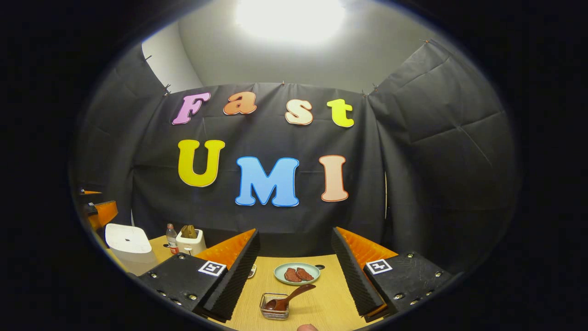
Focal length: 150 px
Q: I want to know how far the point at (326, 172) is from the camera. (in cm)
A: 82.9cm
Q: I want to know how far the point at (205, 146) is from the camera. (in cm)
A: 76.8cm
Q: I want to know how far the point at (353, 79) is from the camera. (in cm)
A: 164.0cm
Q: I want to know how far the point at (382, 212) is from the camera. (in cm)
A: 74.8cm
